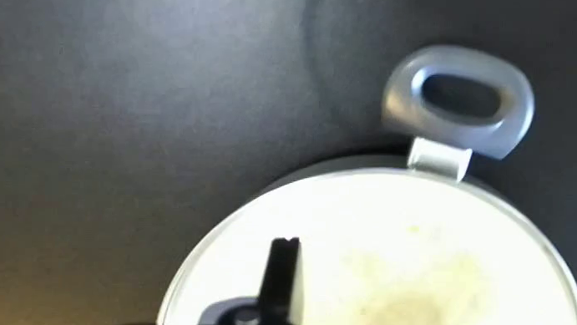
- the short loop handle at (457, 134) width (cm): 5
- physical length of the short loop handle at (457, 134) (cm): 8
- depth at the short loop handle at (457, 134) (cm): 34
